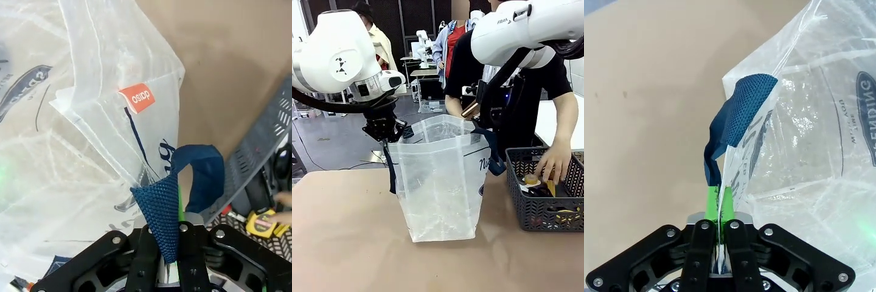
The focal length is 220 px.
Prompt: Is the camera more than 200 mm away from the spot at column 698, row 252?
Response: no

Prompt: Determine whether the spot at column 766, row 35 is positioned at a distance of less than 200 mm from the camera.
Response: no

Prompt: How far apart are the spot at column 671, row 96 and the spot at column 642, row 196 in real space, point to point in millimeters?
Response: 186

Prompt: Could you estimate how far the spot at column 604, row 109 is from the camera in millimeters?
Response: 344

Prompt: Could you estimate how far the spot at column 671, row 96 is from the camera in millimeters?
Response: 366

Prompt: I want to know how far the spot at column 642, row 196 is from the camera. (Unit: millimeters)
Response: 374

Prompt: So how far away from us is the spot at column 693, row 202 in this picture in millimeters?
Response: 395

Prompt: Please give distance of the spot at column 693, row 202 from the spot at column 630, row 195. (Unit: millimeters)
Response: 119

